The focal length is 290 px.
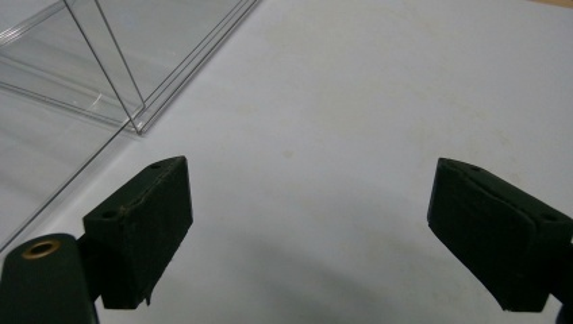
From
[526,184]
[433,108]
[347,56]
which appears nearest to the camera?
[526,184]

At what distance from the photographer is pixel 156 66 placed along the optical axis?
20.3cm

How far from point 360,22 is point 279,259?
21.3 cm

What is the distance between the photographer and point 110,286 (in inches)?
2.52

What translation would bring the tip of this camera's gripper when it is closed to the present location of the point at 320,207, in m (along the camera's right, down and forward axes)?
(0.009, 0.016, 0.035)

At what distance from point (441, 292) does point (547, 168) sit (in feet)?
0.35

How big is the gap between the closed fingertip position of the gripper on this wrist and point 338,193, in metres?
0.04

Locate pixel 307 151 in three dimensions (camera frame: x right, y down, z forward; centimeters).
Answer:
(1.2, -0.6, 16.7)

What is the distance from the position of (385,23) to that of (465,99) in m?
0.10

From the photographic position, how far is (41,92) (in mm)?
188

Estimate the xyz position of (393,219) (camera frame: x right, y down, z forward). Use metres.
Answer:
(0.053, 0.029, 0.145)

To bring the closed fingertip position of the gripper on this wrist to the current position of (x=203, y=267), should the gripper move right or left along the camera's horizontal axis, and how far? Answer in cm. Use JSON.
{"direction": "left", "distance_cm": 4.5}

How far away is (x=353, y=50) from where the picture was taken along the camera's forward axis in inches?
8.90

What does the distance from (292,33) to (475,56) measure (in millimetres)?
144

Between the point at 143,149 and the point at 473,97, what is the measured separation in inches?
8.42

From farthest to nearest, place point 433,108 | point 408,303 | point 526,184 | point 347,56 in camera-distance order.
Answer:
1. point 347,56
2. point 433,108
3. point 526,184
4. point 408,303

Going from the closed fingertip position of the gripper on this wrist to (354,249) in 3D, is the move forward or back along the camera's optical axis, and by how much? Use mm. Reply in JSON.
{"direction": "forward", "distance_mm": 24}

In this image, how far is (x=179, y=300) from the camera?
0.397 feet

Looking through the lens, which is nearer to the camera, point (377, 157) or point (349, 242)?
point (349, 242)

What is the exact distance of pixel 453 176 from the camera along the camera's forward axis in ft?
0.26

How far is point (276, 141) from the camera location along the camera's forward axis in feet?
0.56

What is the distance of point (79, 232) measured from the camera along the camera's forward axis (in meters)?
0.14

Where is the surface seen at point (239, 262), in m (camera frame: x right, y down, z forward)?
(-0.021, 0.045, 0.131)

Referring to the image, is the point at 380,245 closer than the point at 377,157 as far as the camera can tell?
Yes

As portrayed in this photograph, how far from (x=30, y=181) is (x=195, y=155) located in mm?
84

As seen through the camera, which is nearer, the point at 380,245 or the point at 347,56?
the point at 380,245

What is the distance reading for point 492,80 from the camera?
21.0cm
